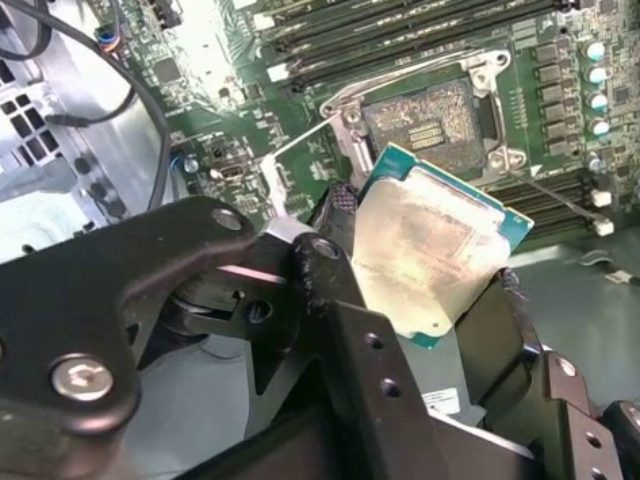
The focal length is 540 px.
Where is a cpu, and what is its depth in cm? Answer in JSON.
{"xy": [426, 256], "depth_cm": 14.4}
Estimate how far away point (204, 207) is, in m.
0.103
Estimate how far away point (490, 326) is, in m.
0.141
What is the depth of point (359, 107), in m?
0.283
